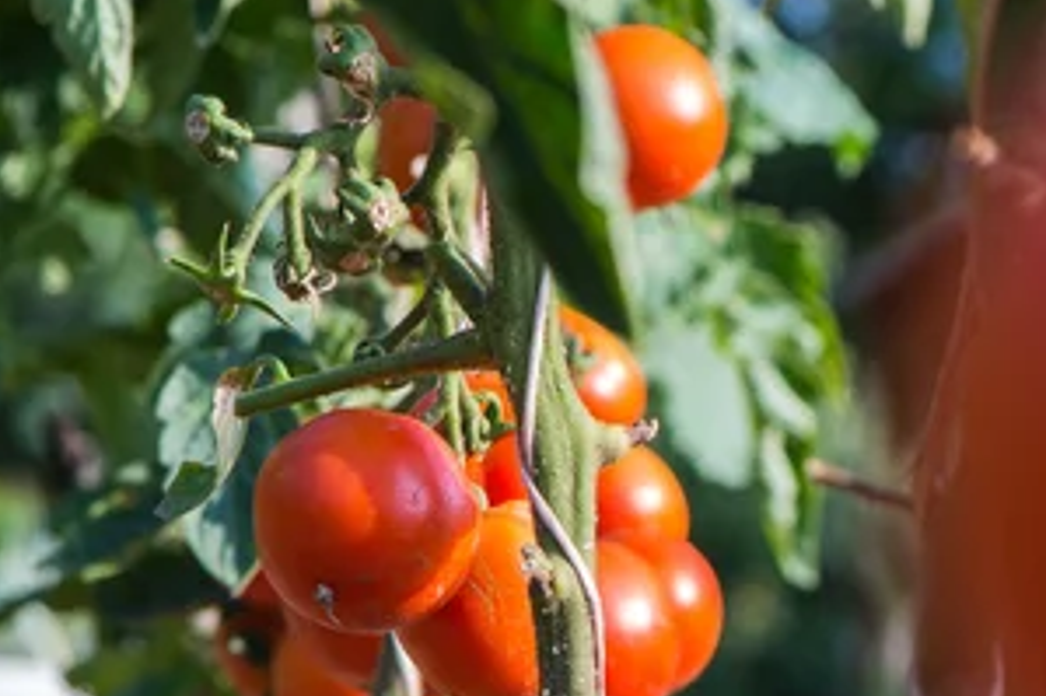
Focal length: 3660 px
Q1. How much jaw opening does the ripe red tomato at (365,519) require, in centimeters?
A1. 7.0 centimeters

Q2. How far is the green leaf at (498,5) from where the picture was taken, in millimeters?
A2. 874 millimeters

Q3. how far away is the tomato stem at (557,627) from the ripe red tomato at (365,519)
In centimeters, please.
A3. 6.9 centimeters

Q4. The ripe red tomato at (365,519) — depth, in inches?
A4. 44.4 inches

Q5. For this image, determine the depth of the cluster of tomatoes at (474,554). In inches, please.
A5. 46.3 inches

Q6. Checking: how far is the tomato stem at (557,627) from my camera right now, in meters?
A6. 1.116 meters

